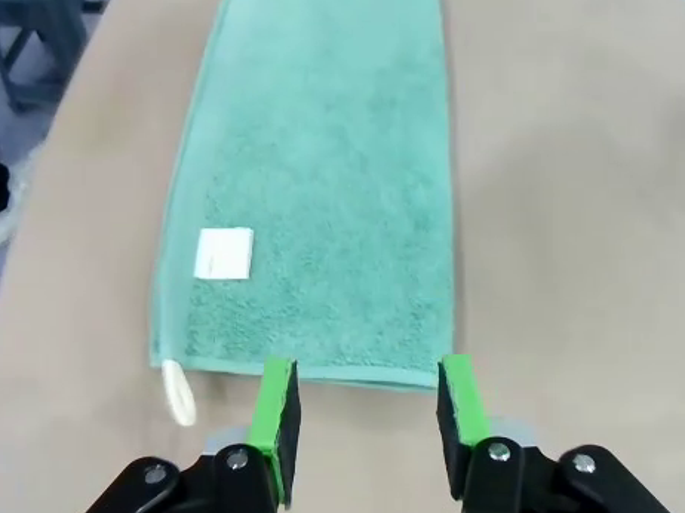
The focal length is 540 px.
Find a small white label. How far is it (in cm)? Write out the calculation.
Pixel: (224, 255)
Endpoints: (196, 254), (251, 254)
Size in the image = 251 - 196 = 55 px
Actual size ~ 3.2 cm
Depth = focal length * actual size / size in the image = 540 * 3.2 / 55 = 31.4 cm
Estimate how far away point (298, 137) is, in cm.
34.6
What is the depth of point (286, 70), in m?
0.369
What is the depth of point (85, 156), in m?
0.318
